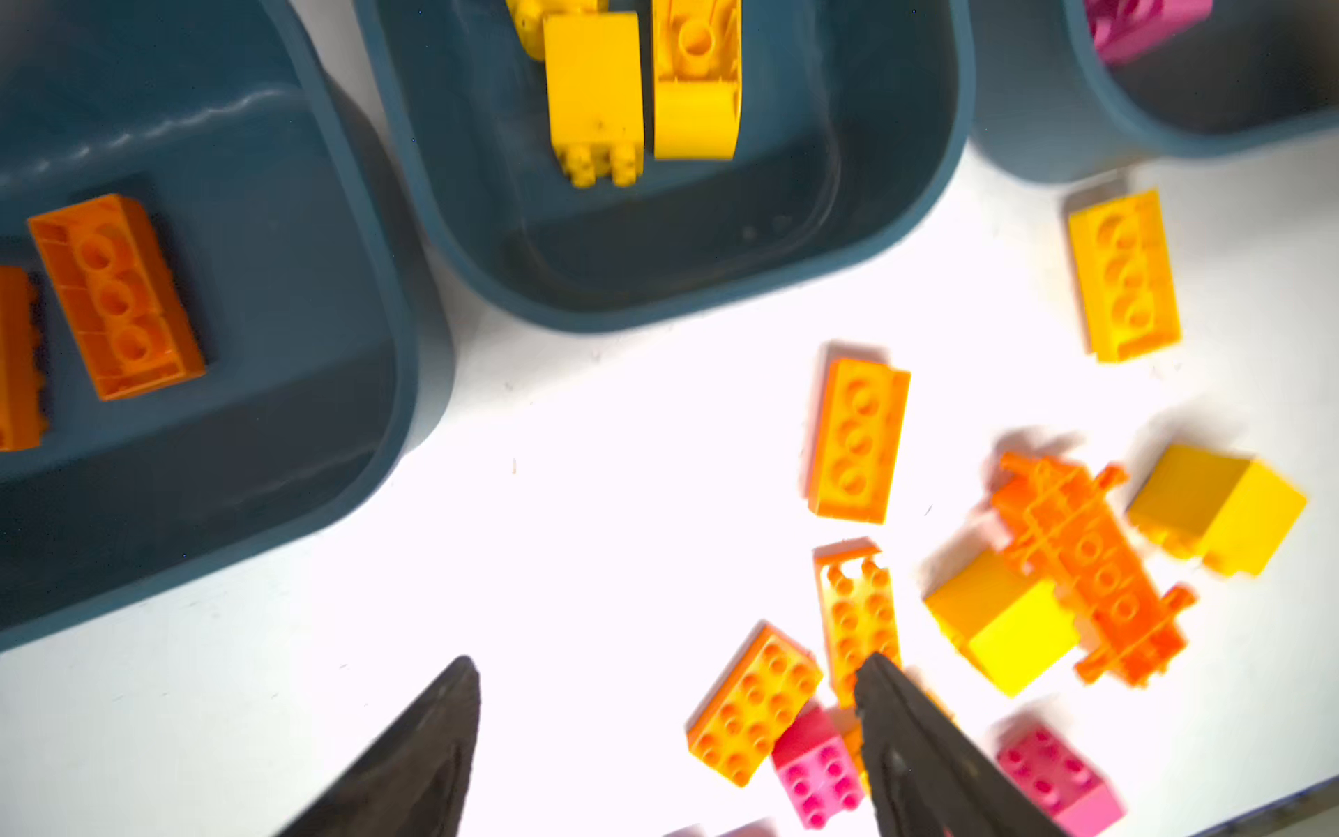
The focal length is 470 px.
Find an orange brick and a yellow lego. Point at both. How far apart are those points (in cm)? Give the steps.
Orange brick: at (769, 687), depth ≈ 21.1 cm
Yellow lego: at (1118, 239), depth ≈ 20.5 cm
Offset in the image plane ≈ 23.9 cm
Depth offset = 21.1 - 20.5 = 0.6 cm
Distance = √(offset in the image plane² + depth offset²) = √(23.9² + 0.6²) = 23.9 cm
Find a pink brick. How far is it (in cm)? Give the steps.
Position in the image: (811, 759)
Edge pixels: (783, 785), (848, 752)
Apparent size = √((848 - 783)² + (785 - 752)²) = 73 px
Real size ≈ 3.2 cm
Distance = focal length × real size / apparent size = 470 × 3.2 / 73 = 20.6 cm
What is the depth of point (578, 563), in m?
0.21
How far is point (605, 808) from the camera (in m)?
0.22
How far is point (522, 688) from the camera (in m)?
0.21
